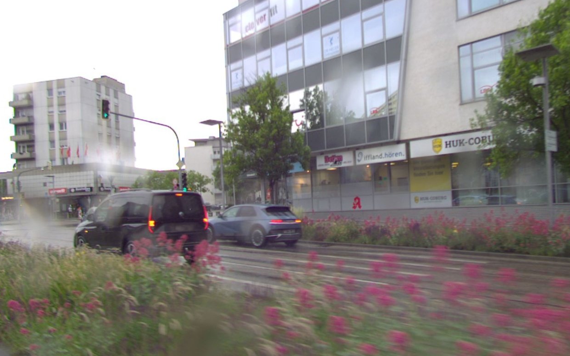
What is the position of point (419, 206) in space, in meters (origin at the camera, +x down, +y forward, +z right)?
(1.65, 26.93, 8.02)

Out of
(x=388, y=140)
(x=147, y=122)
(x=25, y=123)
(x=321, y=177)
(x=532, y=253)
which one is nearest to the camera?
(x=532, y=253)

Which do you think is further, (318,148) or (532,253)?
(318,148)

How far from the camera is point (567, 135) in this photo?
16.8m

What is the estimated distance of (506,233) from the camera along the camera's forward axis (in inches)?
524

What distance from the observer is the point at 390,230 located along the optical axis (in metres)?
16.6

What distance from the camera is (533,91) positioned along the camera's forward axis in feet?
56.0

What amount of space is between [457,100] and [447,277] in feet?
56.0

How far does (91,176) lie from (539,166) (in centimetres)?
6263

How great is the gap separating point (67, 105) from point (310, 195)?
63156 millimetres

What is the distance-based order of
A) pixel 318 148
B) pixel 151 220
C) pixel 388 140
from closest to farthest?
pixel 151 220 → pixel 388 140 → pixel 318 148

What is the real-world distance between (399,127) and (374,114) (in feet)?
6.46

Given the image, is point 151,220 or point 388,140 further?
point 388,140

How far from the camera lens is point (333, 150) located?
30.2 metres

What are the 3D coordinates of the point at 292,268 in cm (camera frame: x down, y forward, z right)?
(196, 1016, 17)

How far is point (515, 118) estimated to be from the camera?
17.2 meters

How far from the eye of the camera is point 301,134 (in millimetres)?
29028

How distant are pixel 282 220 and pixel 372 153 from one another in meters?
12.9

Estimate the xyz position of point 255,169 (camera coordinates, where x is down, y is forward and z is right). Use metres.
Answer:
(-0.53, 29.24, -1.88)

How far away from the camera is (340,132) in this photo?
94.4ft

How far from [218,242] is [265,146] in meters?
23.0

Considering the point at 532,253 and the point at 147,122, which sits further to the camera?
the point at 147,122

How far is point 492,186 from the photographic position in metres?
24.0
